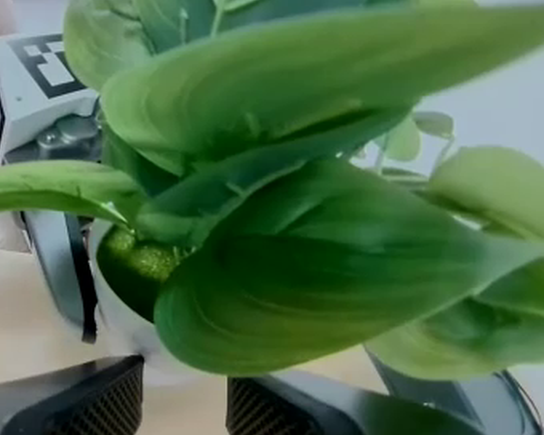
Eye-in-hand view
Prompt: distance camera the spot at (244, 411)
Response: 86 millimetres

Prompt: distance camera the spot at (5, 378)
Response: 77 millimetres

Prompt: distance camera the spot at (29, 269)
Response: 157 millimetres

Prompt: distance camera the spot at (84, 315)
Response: 81 millimetres

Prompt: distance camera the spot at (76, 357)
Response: 123 millimetres

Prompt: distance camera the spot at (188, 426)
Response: 127 millimetres

